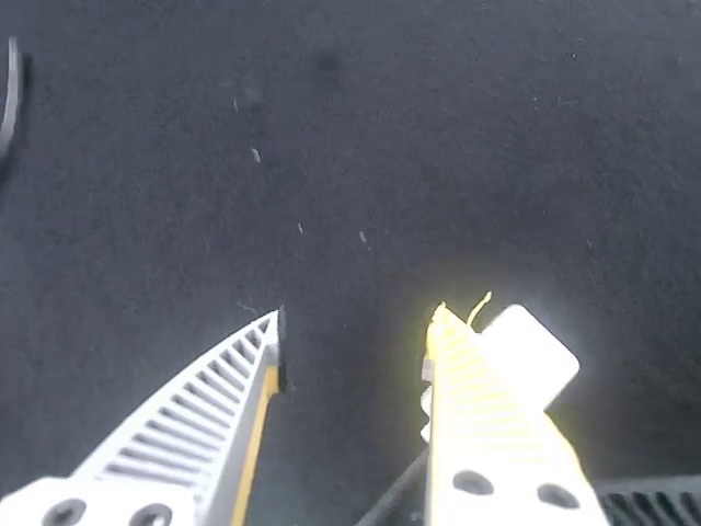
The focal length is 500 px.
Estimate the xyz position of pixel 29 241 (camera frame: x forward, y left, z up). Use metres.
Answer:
(0.214, 0.132, 0.006)

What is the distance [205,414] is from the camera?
9.1 cm

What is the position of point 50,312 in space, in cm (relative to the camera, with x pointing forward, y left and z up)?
(19.8, 11.4, -2.2)

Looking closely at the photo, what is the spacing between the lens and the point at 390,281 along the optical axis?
0.688 feet

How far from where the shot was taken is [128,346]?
191 millimetres

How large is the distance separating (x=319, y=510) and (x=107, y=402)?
0.08 metres

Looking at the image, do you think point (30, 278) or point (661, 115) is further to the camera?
point (661, 115)

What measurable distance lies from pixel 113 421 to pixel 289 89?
0.588ft

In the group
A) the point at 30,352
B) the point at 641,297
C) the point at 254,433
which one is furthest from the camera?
the point at 641,297

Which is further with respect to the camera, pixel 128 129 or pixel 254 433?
pixel 128 129

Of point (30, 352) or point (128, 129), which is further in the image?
point (128, 129)

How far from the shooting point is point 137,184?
231 millimetres

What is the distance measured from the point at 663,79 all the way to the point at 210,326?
275mm

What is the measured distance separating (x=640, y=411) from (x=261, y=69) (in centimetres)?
23.7

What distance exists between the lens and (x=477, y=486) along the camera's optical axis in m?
0.07

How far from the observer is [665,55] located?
287 mm

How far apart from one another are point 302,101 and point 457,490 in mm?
224

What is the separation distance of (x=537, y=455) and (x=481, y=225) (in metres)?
0.16

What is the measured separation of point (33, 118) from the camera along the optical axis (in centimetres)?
25.0

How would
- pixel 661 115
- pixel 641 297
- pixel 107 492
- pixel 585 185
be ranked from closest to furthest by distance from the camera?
pixel 107 492 < pixel 641 297 < pixel 585 185 < pixel 661 115

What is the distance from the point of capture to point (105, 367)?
187mm

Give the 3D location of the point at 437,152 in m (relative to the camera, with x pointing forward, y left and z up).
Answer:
(0.246, -0.049, 0.051)

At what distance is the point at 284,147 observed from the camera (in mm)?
245
